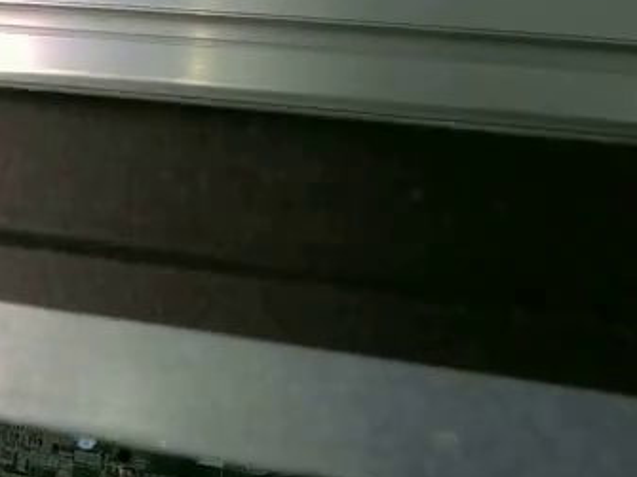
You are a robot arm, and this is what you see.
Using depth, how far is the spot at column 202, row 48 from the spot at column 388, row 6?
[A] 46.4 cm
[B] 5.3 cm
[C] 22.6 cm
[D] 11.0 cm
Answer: [B]
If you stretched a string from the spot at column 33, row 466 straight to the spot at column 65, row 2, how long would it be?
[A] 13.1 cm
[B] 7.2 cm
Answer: [A]
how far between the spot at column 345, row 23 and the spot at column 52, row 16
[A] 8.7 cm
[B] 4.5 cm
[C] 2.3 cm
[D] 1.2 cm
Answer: [A]
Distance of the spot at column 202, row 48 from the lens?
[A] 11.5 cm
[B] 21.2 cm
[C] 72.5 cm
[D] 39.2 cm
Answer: [B]
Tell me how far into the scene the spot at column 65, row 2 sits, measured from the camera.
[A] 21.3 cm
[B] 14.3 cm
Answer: [A]
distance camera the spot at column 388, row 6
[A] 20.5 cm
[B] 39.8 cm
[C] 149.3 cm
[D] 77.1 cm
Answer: [A]
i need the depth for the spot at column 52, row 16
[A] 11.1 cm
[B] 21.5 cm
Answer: [B]
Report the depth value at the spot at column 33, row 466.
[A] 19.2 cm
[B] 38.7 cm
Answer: [A]
